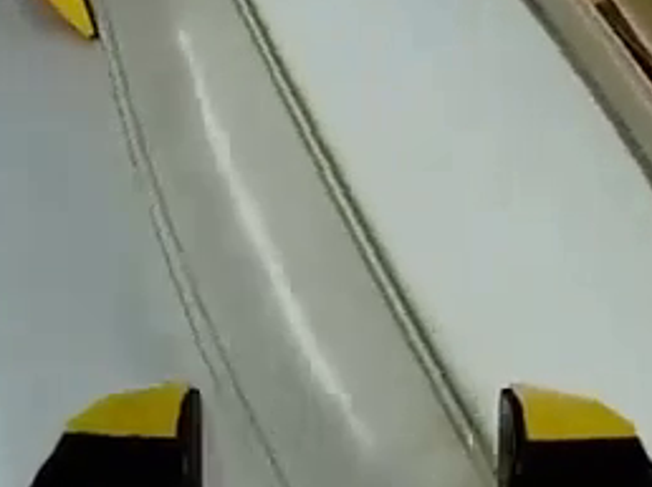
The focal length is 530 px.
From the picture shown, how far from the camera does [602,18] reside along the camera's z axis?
170mm

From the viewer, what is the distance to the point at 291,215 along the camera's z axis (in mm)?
154

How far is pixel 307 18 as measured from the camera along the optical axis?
0.585 feet

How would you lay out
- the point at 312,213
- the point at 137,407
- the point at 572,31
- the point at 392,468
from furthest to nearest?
the point at 572,31 > the point at 312,213 > the point at 392,468 > the point at 137,407

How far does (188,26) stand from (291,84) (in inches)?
1.77

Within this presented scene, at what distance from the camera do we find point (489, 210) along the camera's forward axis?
0.16 meters

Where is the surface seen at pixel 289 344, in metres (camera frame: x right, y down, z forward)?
(-0.010, 0.027, 0.142)

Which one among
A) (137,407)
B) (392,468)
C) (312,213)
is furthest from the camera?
(312,213)

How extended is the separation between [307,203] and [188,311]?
46mm

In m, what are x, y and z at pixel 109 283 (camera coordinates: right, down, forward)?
(-0.061, 0.013, 0.143)

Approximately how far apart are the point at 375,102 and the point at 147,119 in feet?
0.24

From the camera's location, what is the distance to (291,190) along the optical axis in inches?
6.17

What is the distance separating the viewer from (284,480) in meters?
0.13

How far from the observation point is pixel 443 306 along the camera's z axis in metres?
0.15

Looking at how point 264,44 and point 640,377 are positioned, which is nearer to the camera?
point 640,377

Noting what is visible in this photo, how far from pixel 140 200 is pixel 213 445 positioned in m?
0.07

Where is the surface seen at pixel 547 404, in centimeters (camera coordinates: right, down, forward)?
(4.4, 3.5, 10.0)

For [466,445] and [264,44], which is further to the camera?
[264,44]

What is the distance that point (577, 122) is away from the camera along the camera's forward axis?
175 mm

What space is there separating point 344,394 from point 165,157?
0.284 ft

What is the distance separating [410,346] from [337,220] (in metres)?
0.04

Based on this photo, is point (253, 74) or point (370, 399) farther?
point (253, 74)

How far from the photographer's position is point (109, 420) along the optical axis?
93 millimetres
